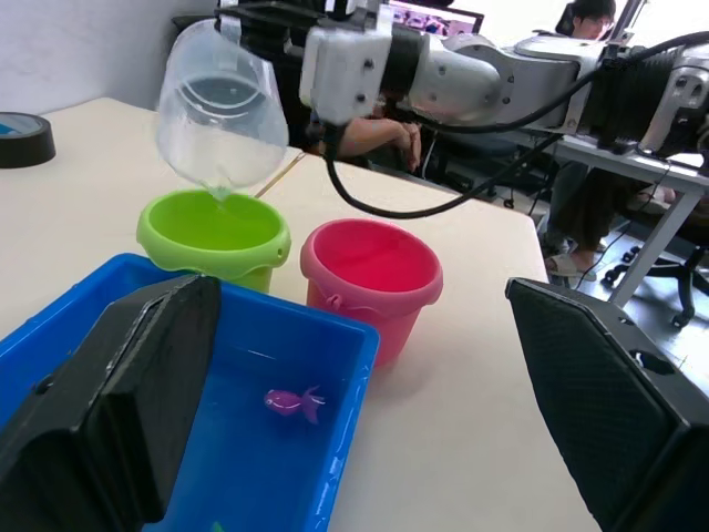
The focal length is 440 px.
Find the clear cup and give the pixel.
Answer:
(214, 110)

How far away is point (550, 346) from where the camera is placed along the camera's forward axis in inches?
3.24

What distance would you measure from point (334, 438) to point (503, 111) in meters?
0.237

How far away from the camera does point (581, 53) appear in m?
0.276

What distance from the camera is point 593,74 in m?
0.272

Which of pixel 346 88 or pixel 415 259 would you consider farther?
pixel 415 259

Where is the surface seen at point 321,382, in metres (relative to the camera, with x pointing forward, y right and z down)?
(0.316, -0.023, 0.085)

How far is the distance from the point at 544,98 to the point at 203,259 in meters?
0.256

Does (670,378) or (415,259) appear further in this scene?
(415,259)

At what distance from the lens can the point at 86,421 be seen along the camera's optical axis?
54 millimetres

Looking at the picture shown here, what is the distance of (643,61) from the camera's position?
266 mm

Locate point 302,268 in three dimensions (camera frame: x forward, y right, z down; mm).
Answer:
(343, -40, 2)

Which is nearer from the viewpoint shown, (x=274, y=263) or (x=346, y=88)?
(x=346, y=88)

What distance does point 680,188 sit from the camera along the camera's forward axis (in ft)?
3.419

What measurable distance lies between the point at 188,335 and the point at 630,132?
1.036ft

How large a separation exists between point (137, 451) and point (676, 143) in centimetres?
34.2

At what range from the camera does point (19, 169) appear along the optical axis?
1.828 feet

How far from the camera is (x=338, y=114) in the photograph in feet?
0.830
